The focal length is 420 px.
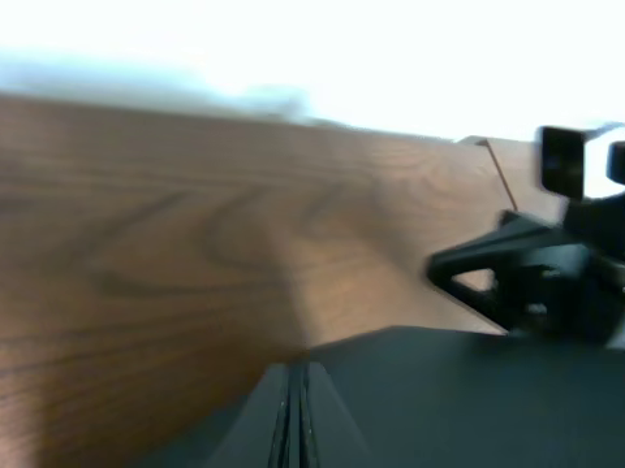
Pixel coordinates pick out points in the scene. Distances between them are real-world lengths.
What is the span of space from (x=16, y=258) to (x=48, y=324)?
38mm

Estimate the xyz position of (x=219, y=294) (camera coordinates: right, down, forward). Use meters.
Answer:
(-0.066, 0.042, 0.293)

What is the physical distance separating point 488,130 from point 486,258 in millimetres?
815

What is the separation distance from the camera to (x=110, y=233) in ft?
0.822

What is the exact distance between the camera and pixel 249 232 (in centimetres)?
33.5

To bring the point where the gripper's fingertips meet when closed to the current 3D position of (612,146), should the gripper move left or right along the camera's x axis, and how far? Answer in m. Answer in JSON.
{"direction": "right", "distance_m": 0.160}

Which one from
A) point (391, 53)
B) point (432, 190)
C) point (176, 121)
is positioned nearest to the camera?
point (176, 121)

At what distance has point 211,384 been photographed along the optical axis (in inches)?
10.44

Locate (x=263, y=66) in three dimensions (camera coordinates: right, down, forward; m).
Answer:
(-0.043, -0.147, 0.368)

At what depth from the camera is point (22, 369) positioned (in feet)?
0.638

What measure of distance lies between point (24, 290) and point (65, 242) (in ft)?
0.113

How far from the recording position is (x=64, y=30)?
246 millimetres

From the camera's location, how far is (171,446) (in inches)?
8.99

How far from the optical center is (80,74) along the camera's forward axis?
0.272 metres

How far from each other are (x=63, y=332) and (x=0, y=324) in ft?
0.093

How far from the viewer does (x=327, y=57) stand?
0.398 meters

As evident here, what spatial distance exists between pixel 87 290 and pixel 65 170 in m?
0.074

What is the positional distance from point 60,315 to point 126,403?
5.9 centimetres

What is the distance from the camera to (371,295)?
0.426 metres

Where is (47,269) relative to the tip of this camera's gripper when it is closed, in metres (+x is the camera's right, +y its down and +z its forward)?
(-0.136, -0.015, 0.122)

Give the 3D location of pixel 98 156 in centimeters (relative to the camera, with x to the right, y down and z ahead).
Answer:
(-13.7, -4.9, 26.2)

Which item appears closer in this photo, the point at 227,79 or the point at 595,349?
the point at 595,349

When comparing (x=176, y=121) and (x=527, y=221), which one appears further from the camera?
(x=176, y=121)

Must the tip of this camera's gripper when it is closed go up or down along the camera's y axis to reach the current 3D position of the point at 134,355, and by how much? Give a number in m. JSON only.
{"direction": "down", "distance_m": 0.036}

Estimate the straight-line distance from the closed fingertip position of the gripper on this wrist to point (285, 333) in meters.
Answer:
0.235

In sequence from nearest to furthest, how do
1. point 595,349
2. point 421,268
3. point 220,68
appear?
point 595,349, point 220,68, point 421,268

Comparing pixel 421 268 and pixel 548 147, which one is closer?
pixel 548 147
